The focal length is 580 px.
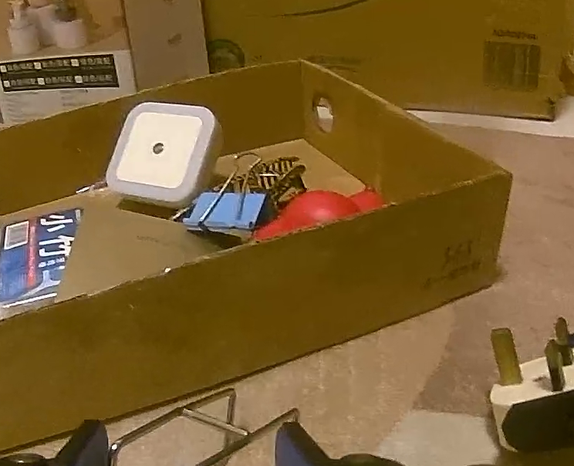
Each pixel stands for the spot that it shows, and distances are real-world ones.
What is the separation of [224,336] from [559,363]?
0.418 feet

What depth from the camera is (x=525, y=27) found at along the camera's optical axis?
0.446 meters

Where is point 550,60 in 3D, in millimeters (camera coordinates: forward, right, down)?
(458, 237, -155)

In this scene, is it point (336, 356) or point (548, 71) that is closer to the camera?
point (336, 356)

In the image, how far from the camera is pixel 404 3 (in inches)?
17.83

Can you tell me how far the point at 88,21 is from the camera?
36.0 centimetres

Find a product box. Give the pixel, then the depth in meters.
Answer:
(84, 11), 0.357 meters

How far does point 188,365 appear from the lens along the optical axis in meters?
0.217

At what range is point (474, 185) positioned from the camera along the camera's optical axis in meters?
0.246

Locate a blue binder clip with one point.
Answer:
(226, 210)

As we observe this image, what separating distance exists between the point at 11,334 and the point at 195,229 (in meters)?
0.136

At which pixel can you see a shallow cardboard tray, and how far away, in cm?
(129, 335), 19.7 cm

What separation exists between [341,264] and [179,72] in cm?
27.8

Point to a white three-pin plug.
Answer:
(548,383)

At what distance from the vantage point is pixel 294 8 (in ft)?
1.543

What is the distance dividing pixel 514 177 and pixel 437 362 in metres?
0.205

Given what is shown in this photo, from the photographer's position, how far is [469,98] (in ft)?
1.607

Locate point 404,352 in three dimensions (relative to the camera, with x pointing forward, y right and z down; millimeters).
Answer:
(251, 54, 52)

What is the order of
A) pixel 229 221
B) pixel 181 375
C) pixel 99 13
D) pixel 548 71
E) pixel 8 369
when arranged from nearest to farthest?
pixel 8 369 → pixel 181 375 → pixel 229 221 → pixel 99 13 → pixel 548 71

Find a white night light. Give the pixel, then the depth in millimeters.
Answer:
(161, 151), 345 millimeters

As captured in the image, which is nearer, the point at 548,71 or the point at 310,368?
the point at 310,368

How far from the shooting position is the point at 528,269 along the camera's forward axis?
30.3cm
